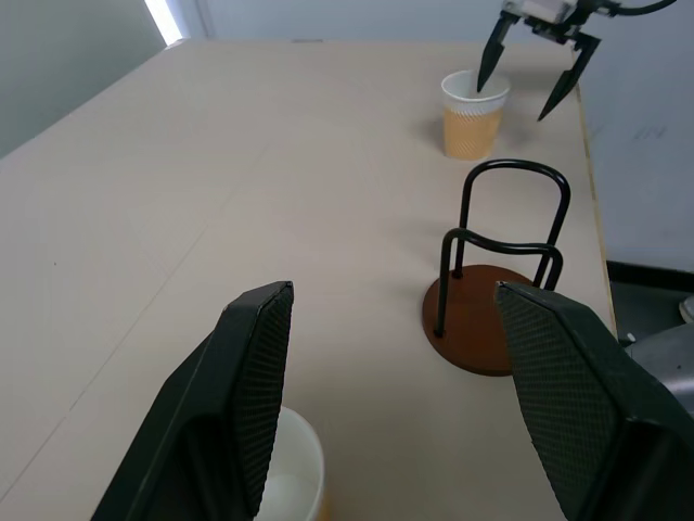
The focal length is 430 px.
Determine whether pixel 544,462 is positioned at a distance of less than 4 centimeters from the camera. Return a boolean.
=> false
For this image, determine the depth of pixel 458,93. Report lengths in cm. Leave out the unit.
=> 47.4
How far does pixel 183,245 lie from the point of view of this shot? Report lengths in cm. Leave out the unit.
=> 45.0
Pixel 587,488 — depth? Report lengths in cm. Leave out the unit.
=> 6.6
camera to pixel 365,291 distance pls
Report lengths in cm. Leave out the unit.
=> 37.9
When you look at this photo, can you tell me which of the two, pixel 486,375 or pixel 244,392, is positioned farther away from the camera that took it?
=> pixel 486,375
